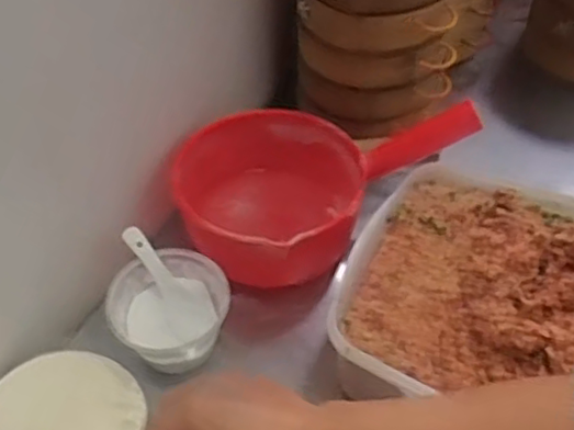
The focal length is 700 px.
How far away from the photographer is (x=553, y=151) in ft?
2.978

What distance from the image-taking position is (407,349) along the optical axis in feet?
2.039

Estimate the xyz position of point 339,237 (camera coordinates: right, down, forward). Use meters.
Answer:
(0.057, 0.024, 0.759)

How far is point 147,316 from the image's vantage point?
0.716m

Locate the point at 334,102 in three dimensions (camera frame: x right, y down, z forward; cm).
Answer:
(5.8, -13.9, 86.8)

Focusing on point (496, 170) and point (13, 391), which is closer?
point (13, 391)

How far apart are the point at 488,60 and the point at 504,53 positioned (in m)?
0.028

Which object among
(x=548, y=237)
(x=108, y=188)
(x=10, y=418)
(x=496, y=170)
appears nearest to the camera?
(x=10, y=418)

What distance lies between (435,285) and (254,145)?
0.283 m

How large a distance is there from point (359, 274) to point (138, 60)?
35.5 cm

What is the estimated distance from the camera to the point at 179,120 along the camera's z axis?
0.886 m

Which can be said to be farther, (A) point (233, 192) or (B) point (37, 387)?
(A) point (233, 192)

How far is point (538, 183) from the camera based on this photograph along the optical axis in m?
0.903

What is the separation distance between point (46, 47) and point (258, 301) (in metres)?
0.349

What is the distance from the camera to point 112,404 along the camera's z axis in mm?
630

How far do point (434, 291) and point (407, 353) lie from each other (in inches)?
2.85

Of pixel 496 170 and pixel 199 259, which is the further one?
pixel 496 170

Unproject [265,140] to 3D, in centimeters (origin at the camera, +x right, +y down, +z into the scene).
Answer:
(-2.6, -8.7, 82.5)

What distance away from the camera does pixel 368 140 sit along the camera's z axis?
2.893 feet

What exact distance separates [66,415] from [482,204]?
17.58 inches

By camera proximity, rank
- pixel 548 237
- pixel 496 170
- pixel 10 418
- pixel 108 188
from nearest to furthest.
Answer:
pixel 10 418
pixel 548 237
pixel 108 188
pixel 496 170

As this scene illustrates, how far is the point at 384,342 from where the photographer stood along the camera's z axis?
0.619 metres

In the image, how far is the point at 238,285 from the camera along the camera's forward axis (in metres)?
0.750
